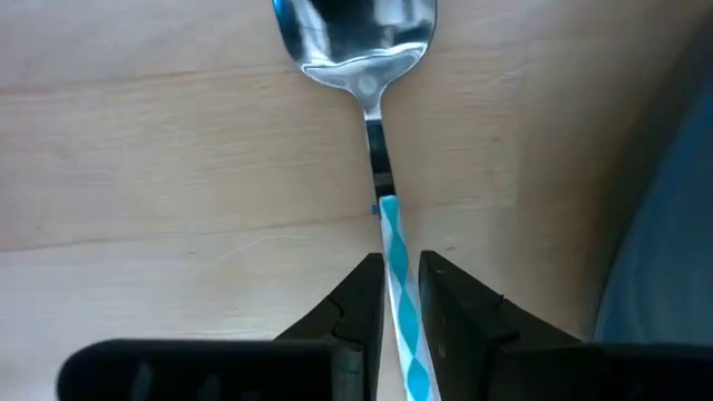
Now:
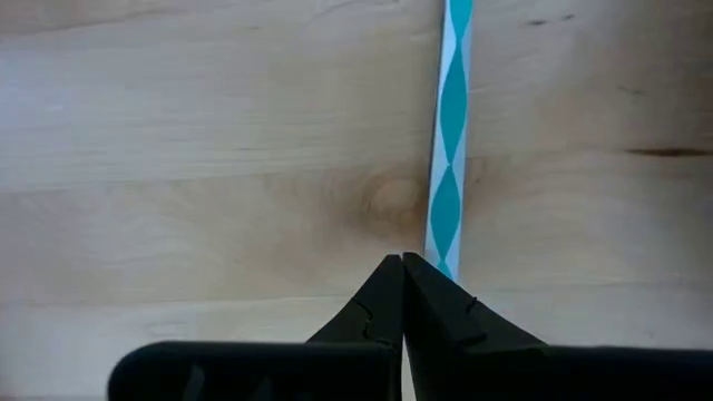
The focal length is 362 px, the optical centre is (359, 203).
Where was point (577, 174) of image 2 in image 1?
hidden
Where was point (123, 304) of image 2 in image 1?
out of view
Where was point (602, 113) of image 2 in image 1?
hidden
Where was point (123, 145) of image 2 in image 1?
[73, 330]
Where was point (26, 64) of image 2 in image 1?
out of view
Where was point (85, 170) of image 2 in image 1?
[34, 349]
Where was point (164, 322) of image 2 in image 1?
out of view
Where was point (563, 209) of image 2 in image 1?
hidden
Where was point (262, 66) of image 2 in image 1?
[201, 275]
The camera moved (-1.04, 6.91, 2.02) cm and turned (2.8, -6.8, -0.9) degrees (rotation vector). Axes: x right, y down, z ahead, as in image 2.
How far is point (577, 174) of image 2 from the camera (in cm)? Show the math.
Match in image 1: hidden, so can't triangulate
Estimated depth ≈ 10.8 cm
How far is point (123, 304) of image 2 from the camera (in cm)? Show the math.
Match in image 1: out of view, so can't triangulate
Estimated depth ≈ 13.9 cm
